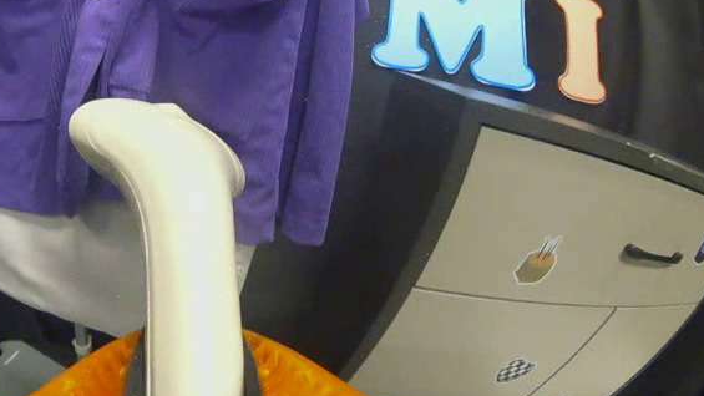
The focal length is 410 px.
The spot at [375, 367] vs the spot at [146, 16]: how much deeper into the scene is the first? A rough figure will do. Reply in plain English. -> Relative to the spot at [146, 16], the spot at [375, 367] is further back by 12 cm.
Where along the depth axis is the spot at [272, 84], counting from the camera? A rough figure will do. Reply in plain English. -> Measured from the camera, the spot at [272, 84] is 24 cm away.
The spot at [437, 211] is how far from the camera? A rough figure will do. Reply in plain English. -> The z-distance from the camera to the spot at [437, 211] is 26 cm.
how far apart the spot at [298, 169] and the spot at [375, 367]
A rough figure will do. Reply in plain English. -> Straight-line distance, the spot at [298, 169] to the spot at [375, 367]: 21 cm.
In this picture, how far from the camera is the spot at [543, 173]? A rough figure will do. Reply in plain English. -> From the viewpoint of this photo, the spot at [543, 173] is 25 cm away.
